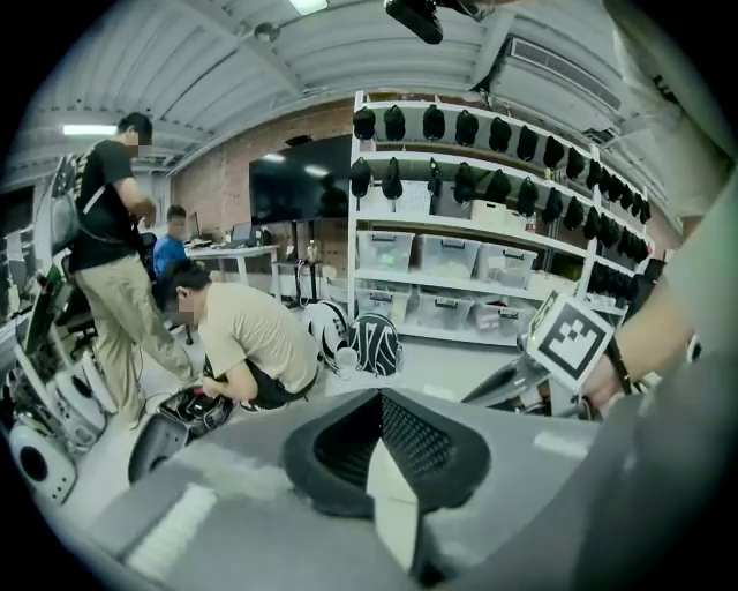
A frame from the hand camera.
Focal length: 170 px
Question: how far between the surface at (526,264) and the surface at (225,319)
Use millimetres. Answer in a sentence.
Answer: That's roughly 1688 millimetres.

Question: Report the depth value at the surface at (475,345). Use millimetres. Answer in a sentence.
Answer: The depth is 1419 millimetres.

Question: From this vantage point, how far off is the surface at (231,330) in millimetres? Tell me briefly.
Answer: Maybe 496 millimetres.

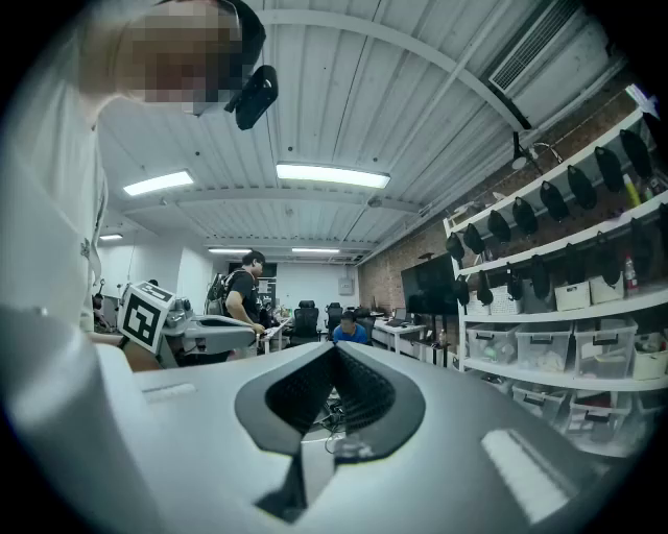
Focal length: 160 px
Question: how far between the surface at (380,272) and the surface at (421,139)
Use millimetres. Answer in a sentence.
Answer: That's roughly 3195 millimetres.

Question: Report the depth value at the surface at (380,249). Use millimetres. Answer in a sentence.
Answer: The depth is 3813 millimetres.

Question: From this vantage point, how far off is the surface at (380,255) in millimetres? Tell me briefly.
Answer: Maybe 4100 millimetres.

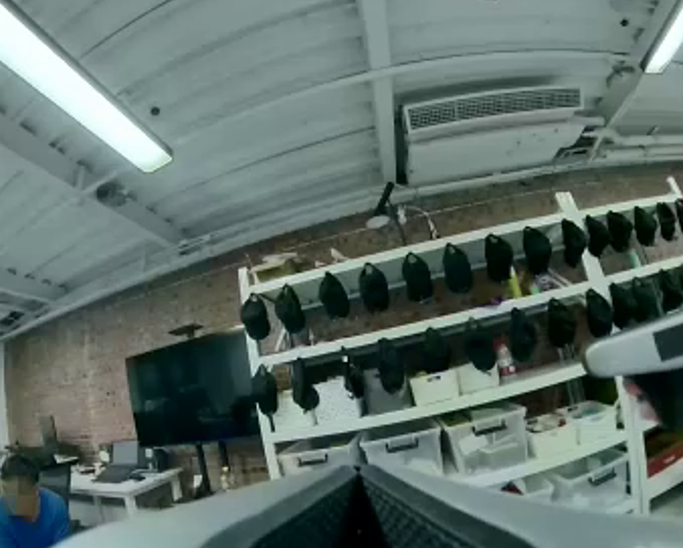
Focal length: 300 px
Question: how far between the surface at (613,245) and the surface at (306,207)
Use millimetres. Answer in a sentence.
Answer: That's roughly 2055 millimetres.

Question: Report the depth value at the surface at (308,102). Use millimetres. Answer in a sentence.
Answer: The depth is 1722 millimetres.

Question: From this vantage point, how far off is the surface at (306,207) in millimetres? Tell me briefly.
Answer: Maybe 2351 millimetres.

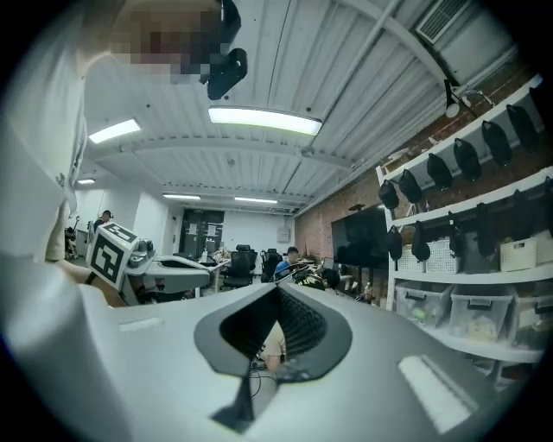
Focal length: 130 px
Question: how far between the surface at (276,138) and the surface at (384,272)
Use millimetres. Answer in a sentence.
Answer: That's roughly 2470 millimetres.

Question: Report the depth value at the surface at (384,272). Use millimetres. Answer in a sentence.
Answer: The depth is 1404 millimetres.

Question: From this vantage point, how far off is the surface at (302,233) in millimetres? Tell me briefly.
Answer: Maybe 4310 millimetres.

